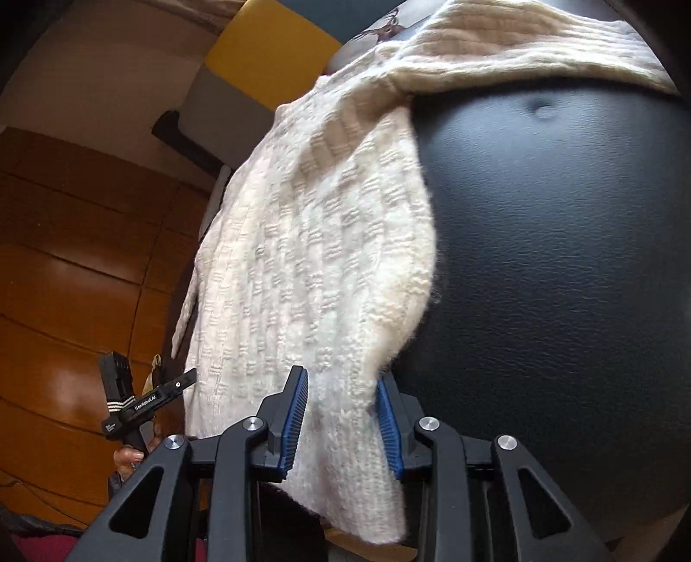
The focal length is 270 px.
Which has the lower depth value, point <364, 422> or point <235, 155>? Point <364, 422>.
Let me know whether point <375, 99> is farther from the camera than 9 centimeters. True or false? True.
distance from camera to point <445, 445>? About 6.7 centimeters.
